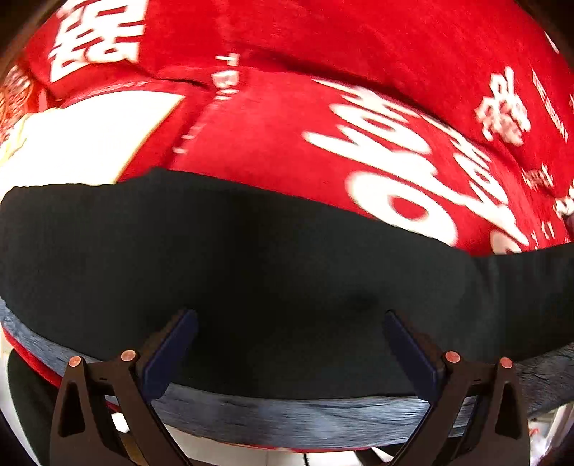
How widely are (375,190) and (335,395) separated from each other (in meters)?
0.17

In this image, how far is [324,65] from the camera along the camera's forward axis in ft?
0.89

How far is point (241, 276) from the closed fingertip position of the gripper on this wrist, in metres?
0.03

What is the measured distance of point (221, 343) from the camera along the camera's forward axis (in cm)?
11.4

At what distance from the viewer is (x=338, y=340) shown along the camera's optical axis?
12.1 cm

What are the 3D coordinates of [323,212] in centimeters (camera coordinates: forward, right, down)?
(15.2, 2.4, -2.2)

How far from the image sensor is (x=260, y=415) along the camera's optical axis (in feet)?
0.34

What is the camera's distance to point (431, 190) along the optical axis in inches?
7.86

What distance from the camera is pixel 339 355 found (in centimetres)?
11.8

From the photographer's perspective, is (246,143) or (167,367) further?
(246,143)

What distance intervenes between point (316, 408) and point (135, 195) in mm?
206

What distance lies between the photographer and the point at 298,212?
15.0 cm

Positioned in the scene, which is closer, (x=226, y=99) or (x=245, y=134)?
(x=245, y=134)

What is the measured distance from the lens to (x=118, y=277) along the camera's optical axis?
12.0 cm

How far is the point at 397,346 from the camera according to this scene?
0.09 m

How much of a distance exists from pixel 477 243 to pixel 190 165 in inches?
12.55

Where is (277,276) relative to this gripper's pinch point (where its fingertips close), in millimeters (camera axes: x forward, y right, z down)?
(2, -6, -15)

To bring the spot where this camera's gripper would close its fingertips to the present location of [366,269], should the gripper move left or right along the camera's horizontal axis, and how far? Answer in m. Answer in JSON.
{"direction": "right", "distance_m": 0.052}

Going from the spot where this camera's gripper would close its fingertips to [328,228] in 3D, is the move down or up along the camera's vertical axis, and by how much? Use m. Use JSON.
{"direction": "up", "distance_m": 0.045}

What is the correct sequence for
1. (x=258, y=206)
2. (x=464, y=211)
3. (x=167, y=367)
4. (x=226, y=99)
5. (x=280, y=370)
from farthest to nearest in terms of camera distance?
1. (x=226, y=99)
2. (x=464, y=211)
3. (x=258, y=206)
4. (x=280, y=370)
5. (x=167, y=367)

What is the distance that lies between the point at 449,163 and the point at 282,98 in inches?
9.79

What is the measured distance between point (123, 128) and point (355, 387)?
36.7cm

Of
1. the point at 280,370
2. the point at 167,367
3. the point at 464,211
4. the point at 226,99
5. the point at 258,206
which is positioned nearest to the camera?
the point at 167,367

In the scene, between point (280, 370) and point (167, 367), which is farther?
point (280, 370)

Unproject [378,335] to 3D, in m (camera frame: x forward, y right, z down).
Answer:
(0.124, 0.058, 0.059)

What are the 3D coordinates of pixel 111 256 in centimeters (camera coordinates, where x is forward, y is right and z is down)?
(12.4, -13.2, 1.0)

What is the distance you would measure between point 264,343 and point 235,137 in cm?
19.6
